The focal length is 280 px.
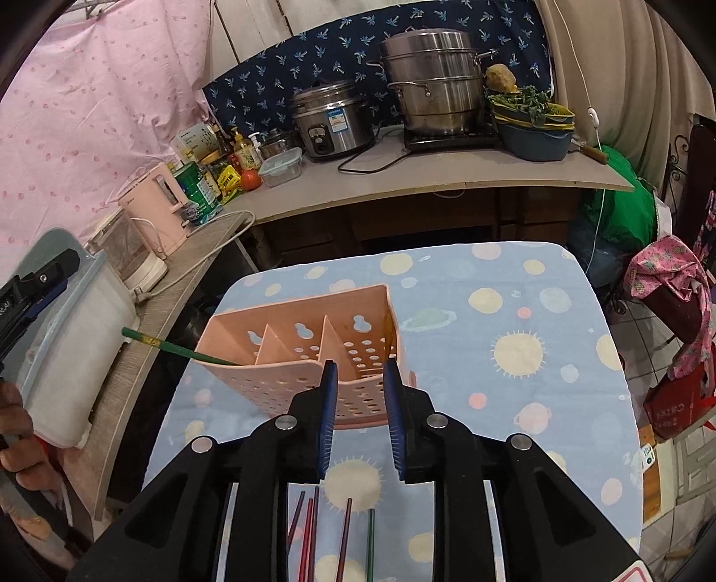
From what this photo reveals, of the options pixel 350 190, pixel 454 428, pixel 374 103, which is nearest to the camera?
pixel 454 428

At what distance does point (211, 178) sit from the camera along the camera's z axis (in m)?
0.84

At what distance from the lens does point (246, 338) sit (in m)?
0.28

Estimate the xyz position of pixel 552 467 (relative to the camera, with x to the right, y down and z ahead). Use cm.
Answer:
(5.2, 4.5, 5.1)

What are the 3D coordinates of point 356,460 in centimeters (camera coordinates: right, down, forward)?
(-0.3, 16.8, 25.7)

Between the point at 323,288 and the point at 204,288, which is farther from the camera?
the point at 204,288

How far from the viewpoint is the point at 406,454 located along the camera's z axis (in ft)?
0.22

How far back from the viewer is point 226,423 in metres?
0.33

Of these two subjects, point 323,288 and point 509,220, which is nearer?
point 323,288

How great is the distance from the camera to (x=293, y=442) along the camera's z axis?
72 millimetres

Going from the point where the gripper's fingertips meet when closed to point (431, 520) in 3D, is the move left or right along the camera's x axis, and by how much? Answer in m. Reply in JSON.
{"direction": "right", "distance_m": 0.067}

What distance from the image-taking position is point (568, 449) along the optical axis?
0.19 metres

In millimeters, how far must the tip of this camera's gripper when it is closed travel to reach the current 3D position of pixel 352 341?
140

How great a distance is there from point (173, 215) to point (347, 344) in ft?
2.31

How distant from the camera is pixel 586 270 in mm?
729

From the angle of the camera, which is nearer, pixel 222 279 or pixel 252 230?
pixel 222 279

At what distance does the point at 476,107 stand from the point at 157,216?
938mm

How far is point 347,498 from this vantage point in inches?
9.13

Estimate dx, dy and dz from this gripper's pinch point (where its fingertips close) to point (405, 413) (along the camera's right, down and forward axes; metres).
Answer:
(0.014, 0.000, -0.046)

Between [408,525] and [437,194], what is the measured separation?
2.226 ft

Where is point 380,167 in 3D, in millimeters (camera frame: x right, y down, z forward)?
(56, -360, 686)

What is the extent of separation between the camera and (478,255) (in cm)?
41.3

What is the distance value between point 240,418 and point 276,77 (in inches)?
47.01

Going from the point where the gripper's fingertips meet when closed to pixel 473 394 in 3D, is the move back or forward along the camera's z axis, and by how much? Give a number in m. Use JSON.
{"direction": "forward", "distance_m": 0.141}

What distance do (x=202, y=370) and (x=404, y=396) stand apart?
0.44m

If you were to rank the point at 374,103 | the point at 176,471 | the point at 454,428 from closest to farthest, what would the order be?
the point at 176,471 < the point at 454,428 < the point at 374,103

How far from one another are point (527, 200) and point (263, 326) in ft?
2.39
